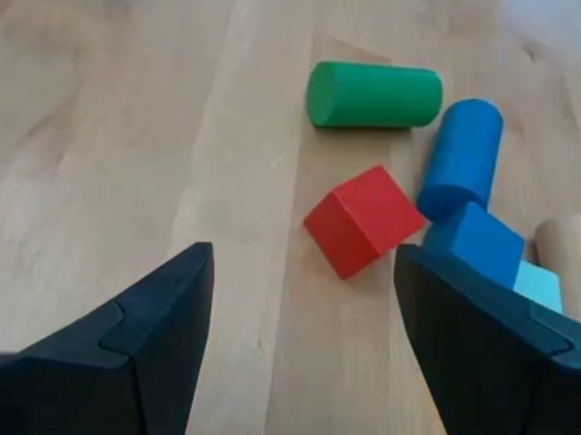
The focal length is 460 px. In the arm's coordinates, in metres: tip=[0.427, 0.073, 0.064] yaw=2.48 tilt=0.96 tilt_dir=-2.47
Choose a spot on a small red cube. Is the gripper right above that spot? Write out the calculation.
Small red cube: at (366, 217)
Spot straight below the gripper: (234, 340)
Error right in the image ≈ 0.041 m
Error up in the image ≈ 0.041 m
Image right, in the arm's axes = (cos(yaw), sin(yaw)) = (cos(2.48), sin(2.48)) = (-0.789, 0.614)
Image up, in the arm's axes = (-sin(yaw), cos(yaw)) = (-0.614, -0.789)
Move = error right × image right + error up × image up = 0.041 × (-0.789, 0.614) + 0.041 × (-0.614, -0.789) = (-0.058, -0.007) m
Target = tip + move = (0.427, 0.073) + (-0.058, -0.007) = (0.369, 0.066) m
Length of the move = √((-0.058)² + (-0.007)²) = 0.058 m
Lined up (within 0.02 m)? 0.058 ≥ 0.02, so no
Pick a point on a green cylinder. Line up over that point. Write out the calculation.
Green cylinder: at (363, 95)
Spot straight below the gripper: (234, 340)
Error right in the image ≈ 0.049 m
Error up in the image ≈ 0.105 m
Image right, in the arm's axes = (cos(yaw), sin(yaw)) = (cos(2.48), sin(2.48)) = (-0.789, 0.614)
Image up, in the arm's axes = (-sin(yaw), cos(yaw)) = (-0.614, -0.789)
Move = error right × image right + error up × image up = 0.049 × (-0.789, 0.614) + 0.105 × (-0.614, -0.789) = (-0.103, -0.053) m
Target = tip + move = (0.427, 0.073) + (-0.103, -0.053) = (0.324, 0.020) m
Length of the move = √((-0.103)² + (-0.053)²) = 0.116 m
Already lined up (within 0.02 m)? 0.116 ≥ 0.02, so no
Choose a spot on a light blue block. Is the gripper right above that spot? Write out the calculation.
Light blue block: at (536, 284)
Spot straight below the gripper: (234, 340)
Error right in the image ≈ 0.129 m
Error up in the image ≈ 0.028 m
Image right, in the arm's axes = (cos(yaw), sin(yaw)) = (cos(2.48), sin(2.48)) = (-0.789, 0.614)
Image up, in the arm's axes = (-sin(yaw), cos(yaw)) = (-0.614, -0.789)
Move = error right × image right + error up × image up = 0.129 × (-0.789, 0.614) + 0.028 × (-0.614, -0.789) = (-0.119, 0.057) m
Target = tip + move = (0.427, 0.073) + (-0.119, 0.057) = (0.308, 0.130) m
Length of the move = √((-0.119)² + 0.057²) = 0.132 m
Lined up (within 0.02 m)? 0.132 ≥ 0.02, so no
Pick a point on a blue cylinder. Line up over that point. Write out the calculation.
Blue cylinder: at (459, 178)
Spot straight below the gripper: (234, 340)
Error right in the image ≈ 0.090 m
Error up in the image ≈ 0.068 m
Image right, in the arm's axes = (cos(yaw), sin(yaw)) = (cos(2.48), sin(2.48)) = (-0.789, 0.614)
Image up, in the arm's axes = (-sin(yaw), cos(yaw)) = (-0.614, -0.789)
Move = error right × image right + error up × image up = 0.090 × (-0.789, 0.614) + 0.068 × (-0.614, -0.789) = (-0.113, 0.002) m
Target = tip + move = (0.427, 0.073) + (-0.113, 0.002) = (0.314, 0.075) m
Length of the move = √((-0.113)² + 0.002²) = 0.113 m
Already lined up (within 0.02 m)? 0.113 ≥ 0.02, so no
